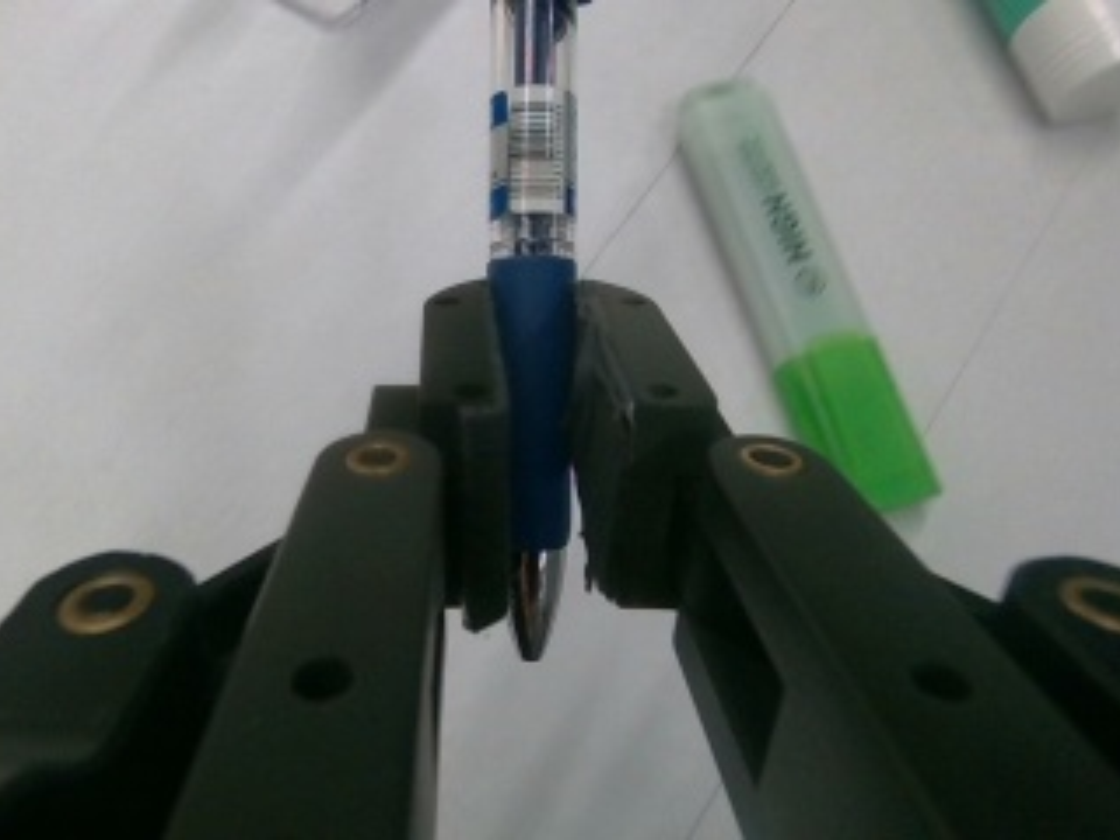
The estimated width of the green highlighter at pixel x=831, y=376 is 2.2 centimetres.
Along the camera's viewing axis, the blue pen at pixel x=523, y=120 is 9.0 centimetres out.
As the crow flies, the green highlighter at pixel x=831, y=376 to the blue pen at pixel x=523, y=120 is 11.4 centimetres.
